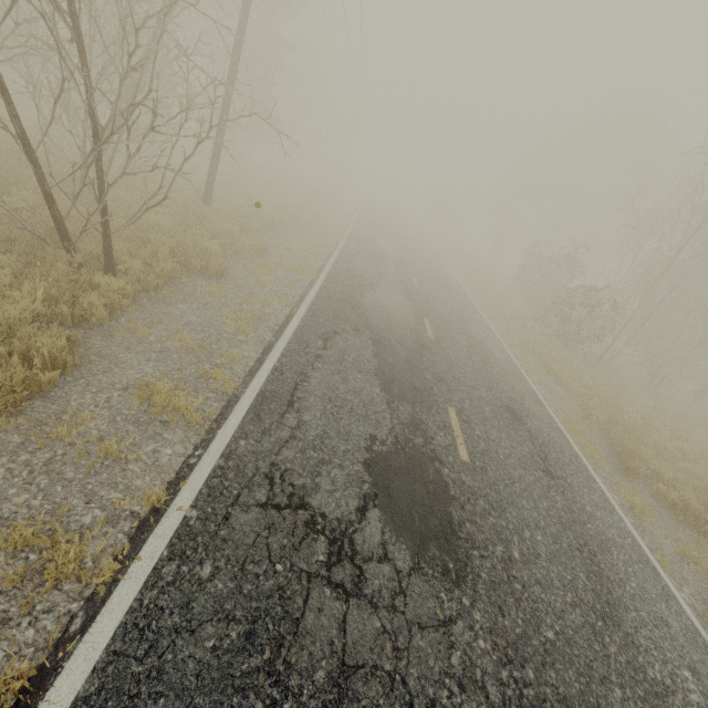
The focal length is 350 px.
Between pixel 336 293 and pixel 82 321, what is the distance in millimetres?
6329

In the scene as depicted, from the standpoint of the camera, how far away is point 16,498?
3.12 meters

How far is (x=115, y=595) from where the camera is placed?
273 centimetres

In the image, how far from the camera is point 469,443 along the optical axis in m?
6.42

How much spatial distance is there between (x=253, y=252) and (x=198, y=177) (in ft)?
23.1

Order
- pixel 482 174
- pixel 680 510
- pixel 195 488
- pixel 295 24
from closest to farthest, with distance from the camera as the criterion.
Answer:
pixel 195 488 < pixel 680 510 < pixel 295 24 < pixel 482 174

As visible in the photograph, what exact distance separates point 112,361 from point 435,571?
4944mm

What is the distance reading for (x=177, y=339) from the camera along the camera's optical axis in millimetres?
5906

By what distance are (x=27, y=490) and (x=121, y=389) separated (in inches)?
61.6

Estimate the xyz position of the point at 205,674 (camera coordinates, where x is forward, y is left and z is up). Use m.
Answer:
(2.53, 1.06, -2.29)

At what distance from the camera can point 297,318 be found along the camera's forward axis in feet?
26.4

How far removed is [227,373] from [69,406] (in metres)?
2.04

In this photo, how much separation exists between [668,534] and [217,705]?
8.88m

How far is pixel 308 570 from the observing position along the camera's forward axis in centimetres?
341

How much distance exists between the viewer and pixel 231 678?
2564 mm

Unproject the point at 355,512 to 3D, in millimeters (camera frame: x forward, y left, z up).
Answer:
(4168, -20, -1869)

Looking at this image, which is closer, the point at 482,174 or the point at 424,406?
the point at 424,406

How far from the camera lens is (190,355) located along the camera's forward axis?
5695mm

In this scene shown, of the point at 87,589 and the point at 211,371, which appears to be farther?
the point at 211,371

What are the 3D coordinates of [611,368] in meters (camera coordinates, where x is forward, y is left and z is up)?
(17.97, -13.06, -0.76)

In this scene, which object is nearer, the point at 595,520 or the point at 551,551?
the point at 551,551

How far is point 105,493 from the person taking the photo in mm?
3453

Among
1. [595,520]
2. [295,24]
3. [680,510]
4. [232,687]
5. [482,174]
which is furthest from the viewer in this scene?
[482,174]
